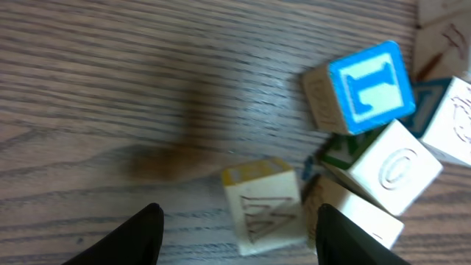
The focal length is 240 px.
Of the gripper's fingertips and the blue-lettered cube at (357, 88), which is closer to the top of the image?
the blue-lettered cube at (357, 88)

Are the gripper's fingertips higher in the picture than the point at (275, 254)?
yes

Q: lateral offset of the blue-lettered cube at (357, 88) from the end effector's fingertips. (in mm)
48 millimeters right

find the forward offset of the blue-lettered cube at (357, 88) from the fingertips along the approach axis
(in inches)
roughly 0.8 inches

